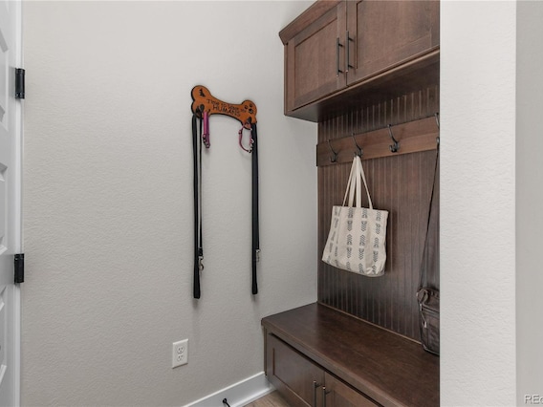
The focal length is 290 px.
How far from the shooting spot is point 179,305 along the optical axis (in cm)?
144

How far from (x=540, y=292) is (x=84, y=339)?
1546 millimetres

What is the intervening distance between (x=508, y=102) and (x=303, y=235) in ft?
4.52

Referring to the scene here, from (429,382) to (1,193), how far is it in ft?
5.25

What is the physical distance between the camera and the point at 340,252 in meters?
1.58

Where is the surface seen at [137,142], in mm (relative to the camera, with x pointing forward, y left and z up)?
(1330, 596, 270)

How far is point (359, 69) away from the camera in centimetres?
133

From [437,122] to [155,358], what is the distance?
168cm

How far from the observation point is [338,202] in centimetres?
182

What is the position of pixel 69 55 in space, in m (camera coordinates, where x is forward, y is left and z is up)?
(1.19, 0.80, 0.58)

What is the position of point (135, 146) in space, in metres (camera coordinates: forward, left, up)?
(1.33, 0.60, 0.25)

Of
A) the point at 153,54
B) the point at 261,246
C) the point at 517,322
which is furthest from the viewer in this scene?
the point at 261,246

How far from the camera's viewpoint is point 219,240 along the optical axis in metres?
1.55

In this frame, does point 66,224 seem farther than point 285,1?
No

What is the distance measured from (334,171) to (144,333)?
1.35 m

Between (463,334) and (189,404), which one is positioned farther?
(189,404)

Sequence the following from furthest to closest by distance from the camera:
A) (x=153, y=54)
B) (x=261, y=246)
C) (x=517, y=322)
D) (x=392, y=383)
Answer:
(x=261, y=246) > (x=153, y=54) > (x=392, y=383) > (x=517, y=322)

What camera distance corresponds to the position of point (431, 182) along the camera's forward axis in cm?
135

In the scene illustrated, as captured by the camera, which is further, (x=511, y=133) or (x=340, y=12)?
(x=340, y=12)

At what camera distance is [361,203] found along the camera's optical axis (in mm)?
1656

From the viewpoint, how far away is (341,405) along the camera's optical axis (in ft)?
4.03

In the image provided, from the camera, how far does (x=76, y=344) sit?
47.6 inches

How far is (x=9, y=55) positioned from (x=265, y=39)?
1187mm
